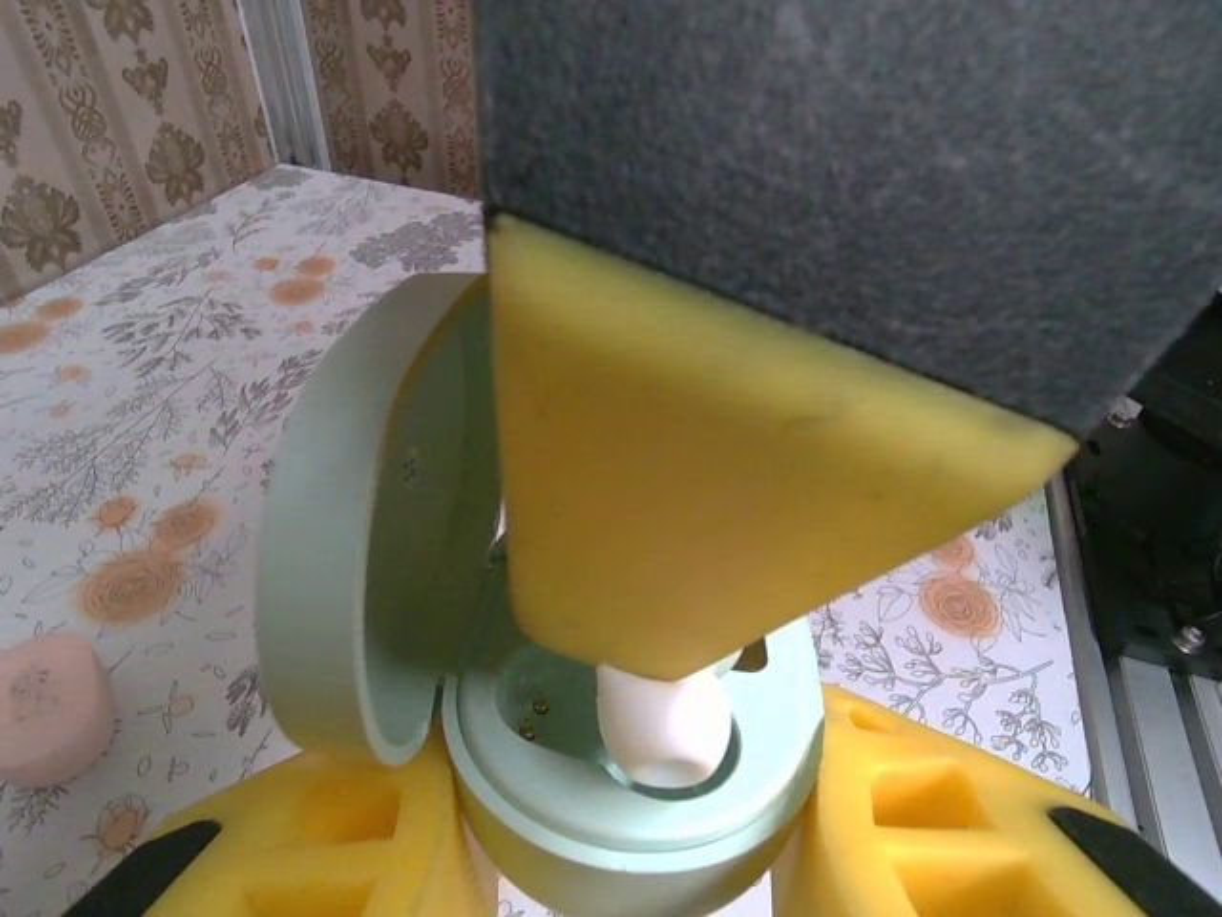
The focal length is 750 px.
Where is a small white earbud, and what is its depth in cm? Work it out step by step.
Location: (665, 726)
Endpoints: (600, 731), (732, 718)
Size in pixels = √((732 − 600)² + (731 − 718)²) = 133 px
Actual size ≈ 1.2 cm
Distance = focal length × actual size / size in pixels = 750 × 1.2 / 133 = 6.8 cm
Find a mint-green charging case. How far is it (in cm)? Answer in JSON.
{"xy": [545, 810], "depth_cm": 6.3}
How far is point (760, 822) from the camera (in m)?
0.065
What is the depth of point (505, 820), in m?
0.064
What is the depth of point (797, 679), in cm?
7.8
